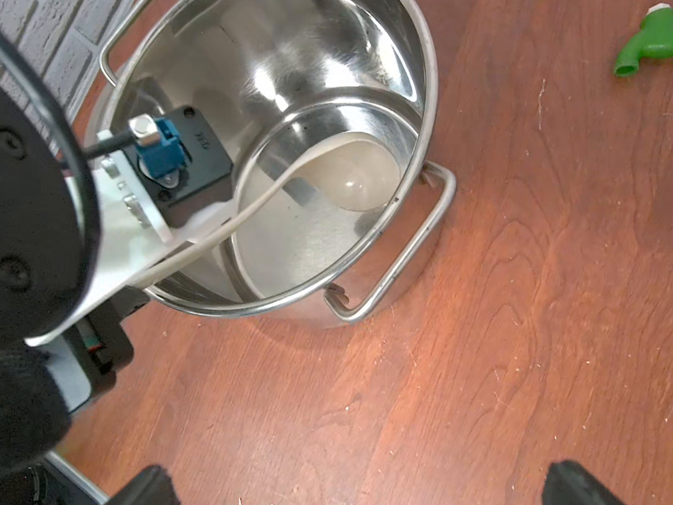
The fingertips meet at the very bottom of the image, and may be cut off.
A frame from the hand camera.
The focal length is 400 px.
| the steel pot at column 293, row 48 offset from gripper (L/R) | left 3.0 inches |
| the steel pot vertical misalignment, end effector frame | up 3.4 inches |
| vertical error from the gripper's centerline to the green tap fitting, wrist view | up 3.7 inches |
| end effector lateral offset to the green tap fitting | right 10.5 inches |
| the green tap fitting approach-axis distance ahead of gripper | 13.6 inches |
